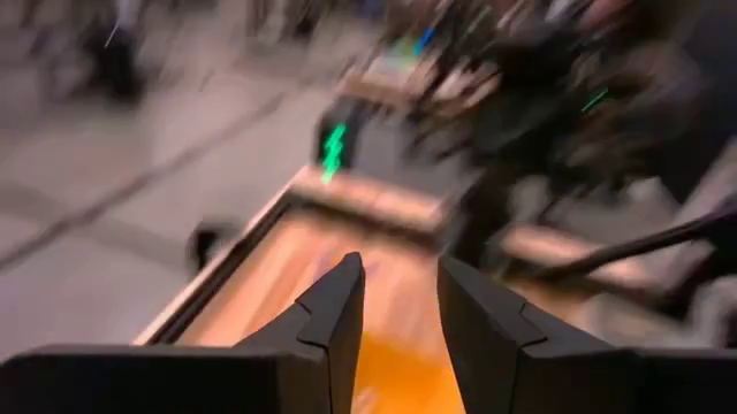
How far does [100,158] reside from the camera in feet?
7.800

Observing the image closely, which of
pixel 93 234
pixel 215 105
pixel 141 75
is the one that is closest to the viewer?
pixel 93 234

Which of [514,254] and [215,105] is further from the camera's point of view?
[215,105]

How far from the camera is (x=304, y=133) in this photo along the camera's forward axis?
3205 millimetres

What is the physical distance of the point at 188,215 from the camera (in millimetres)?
2036

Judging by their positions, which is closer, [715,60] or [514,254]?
[514,254]

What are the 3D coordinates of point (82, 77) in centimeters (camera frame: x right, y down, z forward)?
(-255.6, -117.5, 326.7)

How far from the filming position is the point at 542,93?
0.959 ft

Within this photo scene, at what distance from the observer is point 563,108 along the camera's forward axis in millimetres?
281

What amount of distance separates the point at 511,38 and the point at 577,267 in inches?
19.27

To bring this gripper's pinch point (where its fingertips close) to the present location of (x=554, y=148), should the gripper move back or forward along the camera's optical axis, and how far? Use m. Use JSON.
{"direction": "forward", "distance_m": 0.176}

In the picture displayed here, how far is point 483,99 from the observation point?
306 millimetres

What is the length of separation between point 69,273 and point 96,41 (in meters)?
2.139

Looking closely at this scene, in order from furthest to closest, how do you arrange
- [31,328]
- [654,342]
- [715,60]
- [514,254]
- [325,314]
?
[715,60] → [31,328] → [514,254] → [654,342] → [325,314]

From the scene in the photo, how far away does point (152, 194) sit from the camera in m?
2.140

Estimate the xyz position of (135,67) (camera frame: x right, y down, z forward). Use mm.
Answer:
(-1890, -1147, 2962)

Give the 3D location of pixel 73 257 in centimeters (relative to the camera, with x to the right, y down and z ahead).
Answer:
(-132.8, 21.0, 164.5)

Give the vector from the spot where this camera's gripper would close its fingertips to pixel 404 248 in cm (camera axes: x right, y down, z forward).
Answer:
(5.3, 5.4, 58.8)

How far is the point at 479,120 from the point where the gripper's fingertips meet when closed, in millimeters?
226

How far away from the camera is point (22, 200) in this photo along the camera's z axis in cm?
190.8

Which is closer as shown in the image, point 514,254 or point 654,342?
point 654,342

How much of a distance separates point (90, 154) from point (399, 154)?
6.811ft

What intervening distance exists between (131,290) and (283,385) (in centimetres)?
183.3

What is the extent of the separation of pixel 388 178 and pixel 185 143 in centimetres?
181.3

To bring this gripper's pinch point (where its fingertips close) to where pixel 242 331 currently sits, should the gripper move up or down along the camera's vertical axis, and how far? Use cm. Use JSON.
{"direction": "down", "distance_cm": 14.1}

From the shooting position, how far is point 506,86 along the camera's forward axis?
0.307 m

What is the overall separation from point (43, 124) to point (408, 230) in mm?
3091
